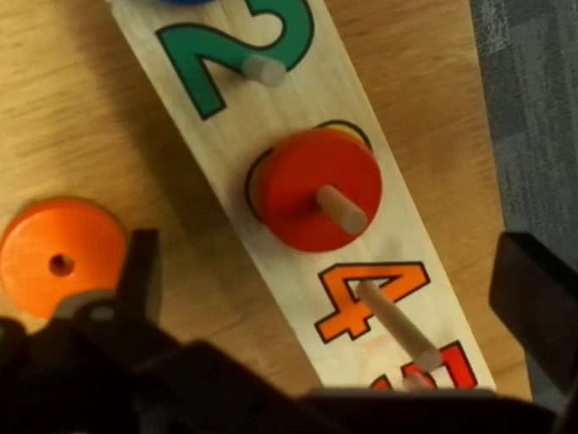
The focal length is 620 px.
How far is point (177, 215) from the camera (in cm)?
19.5
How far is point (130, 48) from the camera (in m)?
0.180
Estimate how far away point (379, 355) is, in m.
0.209
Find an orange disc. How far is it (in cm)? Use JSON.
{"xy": [64, 240], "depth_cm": 18.1}
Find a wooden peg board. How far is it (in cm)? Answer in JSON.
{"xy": [234, 114], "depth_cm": 17.9}
